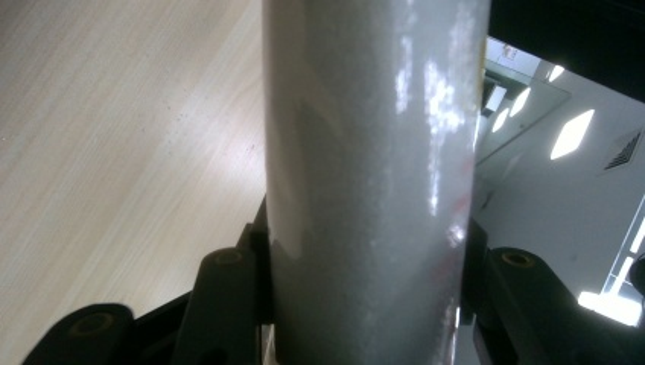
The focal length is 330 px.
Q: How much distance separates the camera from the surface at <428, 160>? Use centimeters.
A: approx. 6.1 cm
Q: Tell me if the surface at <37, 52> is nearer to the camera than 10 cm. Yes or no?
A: no
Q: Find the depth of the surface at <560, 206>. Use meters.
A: approx. 2.419 m
